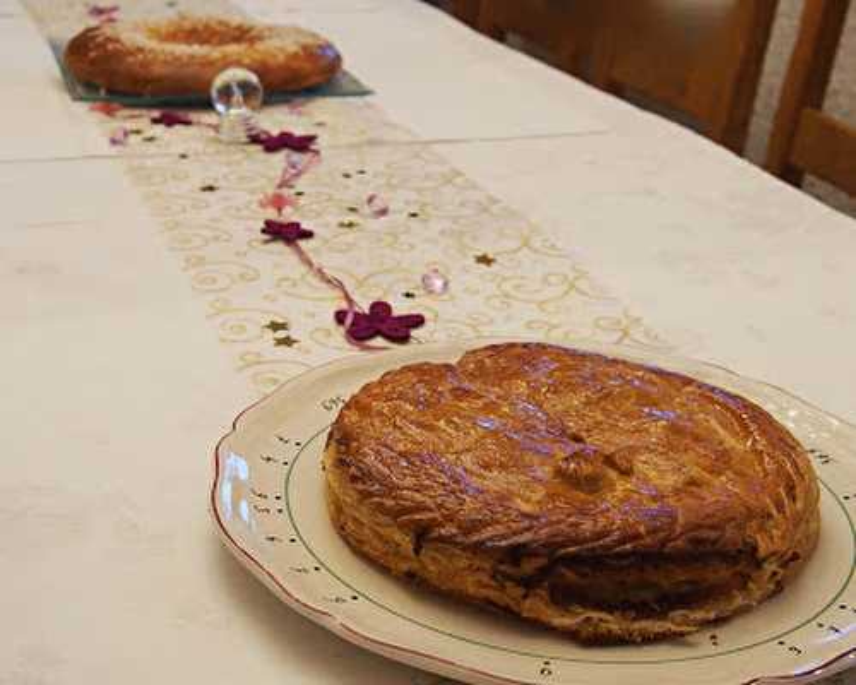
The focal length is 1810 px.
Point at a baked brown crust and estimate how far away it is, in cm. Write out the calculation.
Position in the image: (574, 488)
Endpoints: (327, 454), (817, 526)
Apparent size = sqrt((817 - 327)^2 + (526 - 454)^2) = 495 px
Real size: about 23.5 cm
Distance = focal length * real size / apparent size = 1810 * 23.5 / 495 = 85.9 cm
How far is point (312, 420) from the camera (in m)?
0.980
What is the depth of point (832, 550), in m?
0.896
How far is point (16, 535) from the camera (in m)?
0.925
